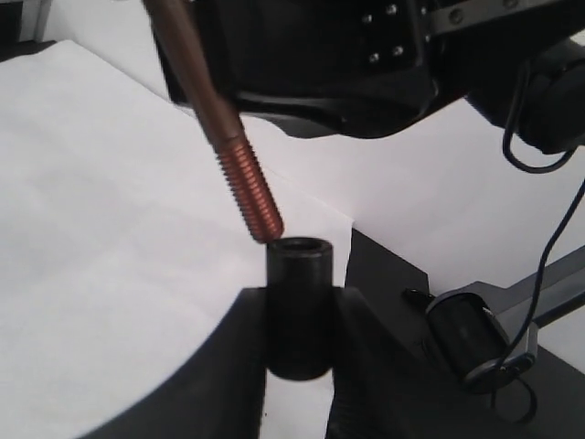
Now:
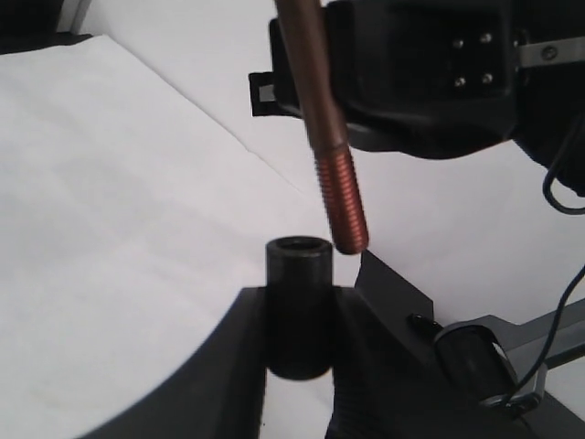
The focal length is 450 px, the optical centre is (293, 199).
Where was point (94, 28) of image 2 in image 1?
[57, 34]
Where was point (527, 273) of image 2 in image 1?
[517, 241]
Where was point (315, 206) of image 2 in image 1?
[301, 194]
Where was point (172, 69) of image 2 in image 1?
[141, 68]
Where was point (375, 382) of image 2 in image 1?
on the gripper
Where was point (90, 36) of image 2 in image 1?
[54, 42]
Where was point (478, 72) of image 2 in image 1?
moved
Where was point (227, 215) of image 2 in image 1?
[211, 212]
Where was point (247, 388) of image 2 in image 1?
on the gripper
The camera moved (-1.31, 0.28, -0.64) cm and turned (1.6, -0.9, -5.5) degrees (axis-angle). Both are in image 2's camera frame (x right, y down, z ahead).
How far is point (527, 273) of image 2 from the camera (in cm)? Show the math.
Match in image 1: (517, 241)
Lens distortion: small
Corrected for the turn = (517, 241) rotated by (-1.6, 0.9, 5.5) degrees = (521, 276)
Parallax in x = 521 − 527 = -6 px, too small to triangulate
Estimated depth ≈ 76.6 cm
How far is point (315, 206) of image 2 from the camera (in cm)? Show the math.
Match in image 1: (301, 194)
Lens distortion: small
Corrected for the turn = (301, 194) rotated by (-1.6, 0.9, 5.5) degrees = (308, 208)
Parallax in x = 308 − 315 = -7 px, too small to triangulate
Estimated depth ≈ 82.9 cm
